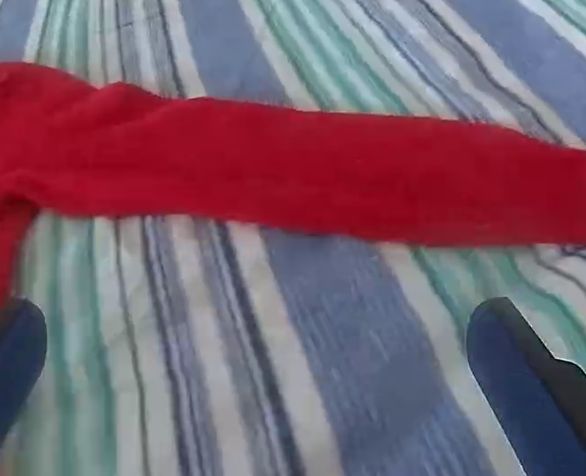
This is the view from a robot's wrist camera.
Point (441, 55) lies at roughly 38.6 cm from the camera.
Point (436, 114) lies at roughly 34.9 cm from the camera.
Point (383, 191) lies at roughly 30.9 cm from the camera.
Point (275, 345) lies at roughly 25.6 cm from the camera.
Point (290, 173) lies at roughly 32.5 cm from the camera.
